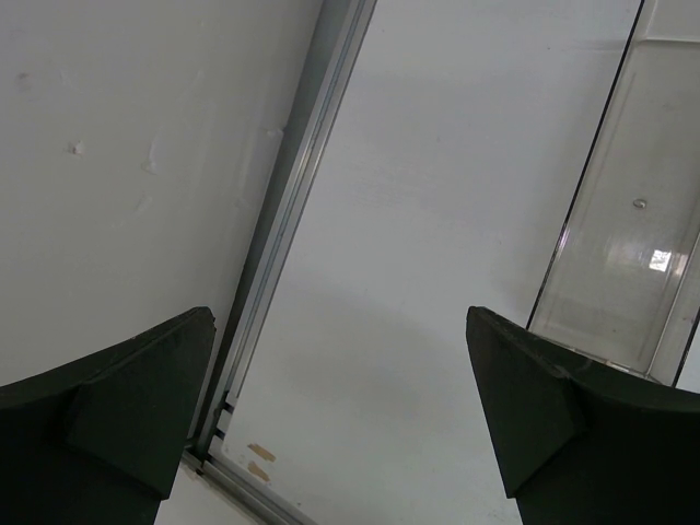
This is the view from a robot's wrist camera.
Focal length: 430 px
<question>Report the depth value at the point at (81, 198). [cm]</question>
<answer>31.1</answer>
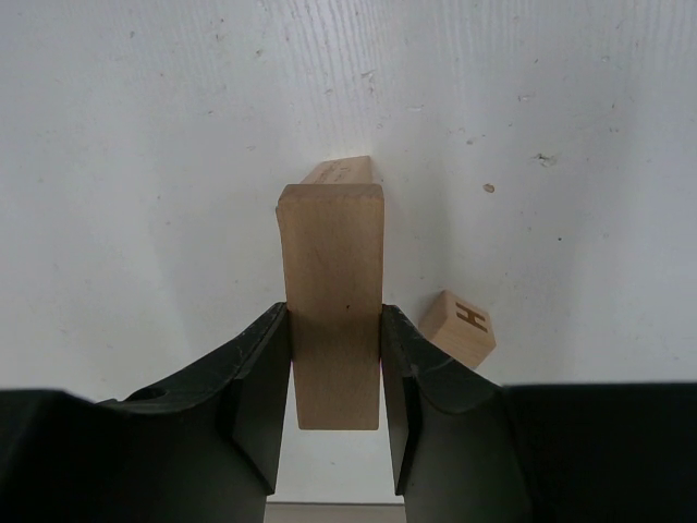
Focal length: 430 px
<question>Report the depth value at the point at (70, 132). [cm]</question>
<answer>23.1</answer>
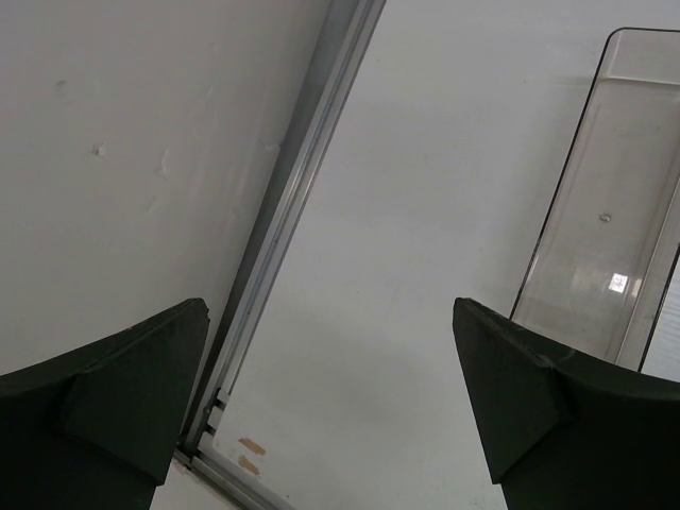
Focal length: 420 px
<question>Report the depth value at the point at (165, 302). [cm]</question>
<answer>42.2</answer>
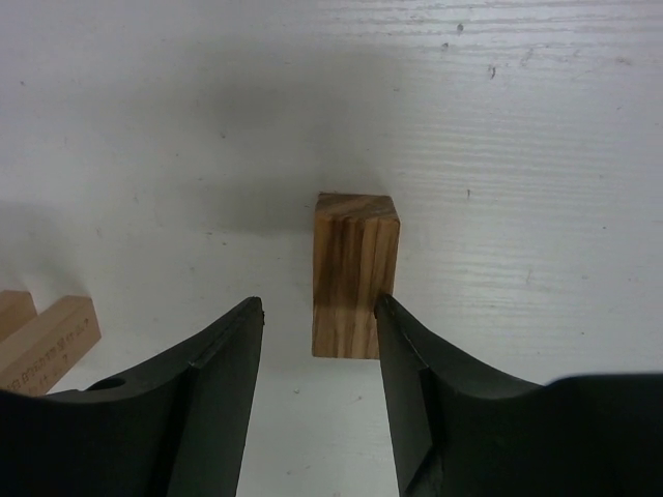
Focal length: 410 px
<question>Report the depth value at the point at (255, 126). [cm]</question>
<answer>15.9</answer>
